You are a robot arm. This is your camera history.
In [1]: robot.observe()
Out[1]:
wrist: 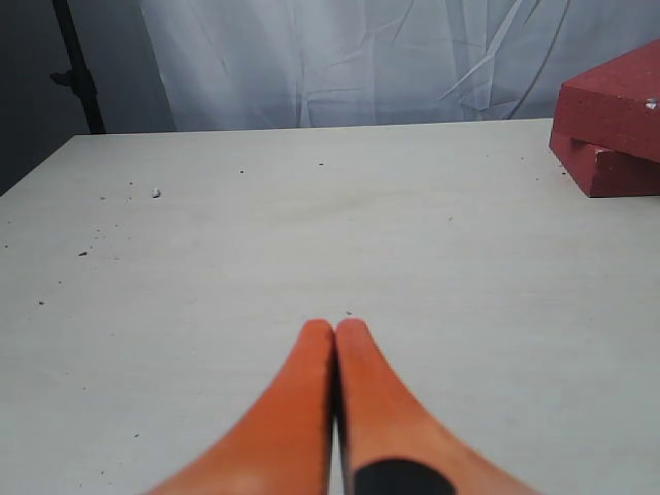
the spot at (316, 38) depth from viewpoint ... 65cm
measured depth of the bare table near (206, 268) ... 44cm
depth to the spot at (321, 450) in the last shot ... 7cm
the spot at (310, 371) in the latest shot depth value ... 9cm
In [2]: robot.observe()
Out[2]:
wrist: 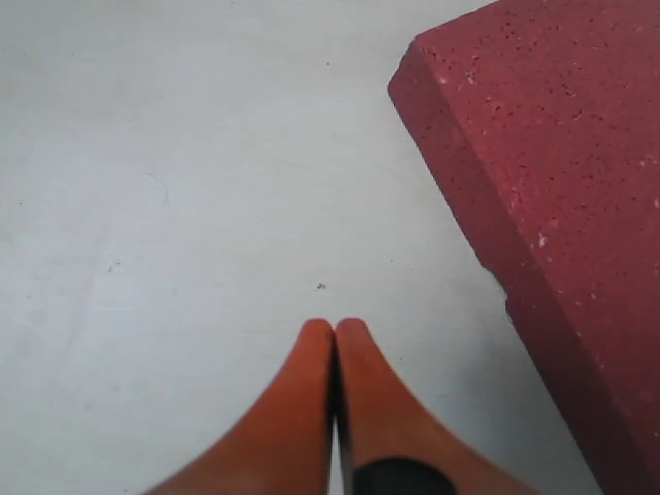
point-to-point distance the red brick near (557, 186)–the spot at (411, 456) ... 17cm
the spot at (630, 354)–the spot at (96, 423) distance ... 22cm
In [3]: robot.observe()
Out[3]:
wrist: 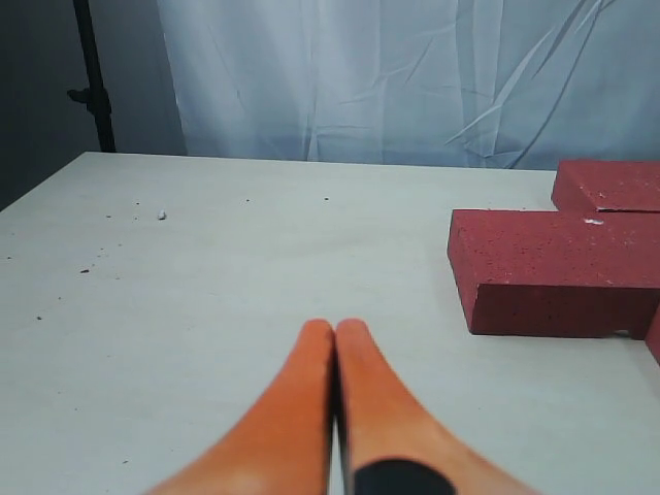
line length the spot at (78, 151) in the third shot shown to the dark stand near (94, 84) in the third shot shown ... 15cm
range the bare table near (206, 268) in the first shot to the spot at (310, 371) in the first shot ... 36cm
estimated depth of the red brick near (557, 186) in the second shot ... 21cm
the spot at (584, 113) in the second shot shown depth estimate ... 21cm
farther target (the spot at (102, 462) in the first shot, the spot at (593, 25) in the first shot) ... the spot at (593, 25) in the first shot
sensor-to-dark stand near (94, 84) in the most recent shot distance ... 74cm
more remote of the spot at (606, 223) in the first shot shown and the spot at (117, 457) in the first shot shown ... the spot at (606, 223) in the first shot shown
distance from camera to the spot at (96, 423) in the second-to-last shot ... 22cm
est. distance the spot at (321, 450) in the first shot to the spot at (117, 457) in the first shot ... 27cm
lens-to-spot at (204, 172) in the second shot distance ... 24cm
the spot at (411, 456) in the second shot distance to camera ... 7cm
